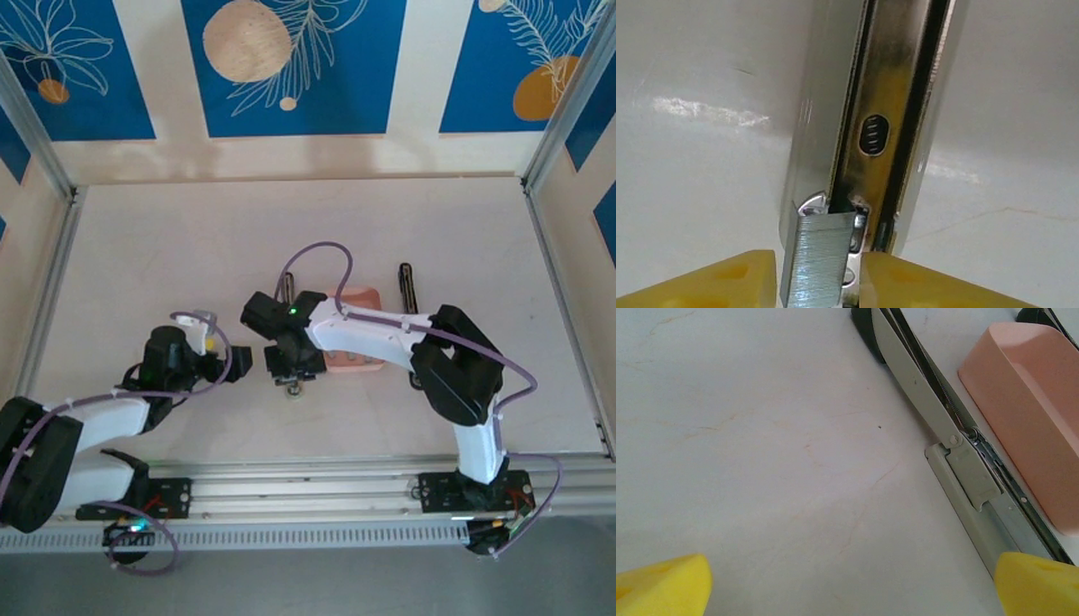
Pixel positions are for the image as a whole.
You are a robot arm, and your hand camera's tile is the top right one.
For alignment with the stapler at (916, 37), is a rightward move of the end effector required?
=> Yes.
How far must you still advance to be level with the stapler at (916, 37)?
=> 0.8 cm.
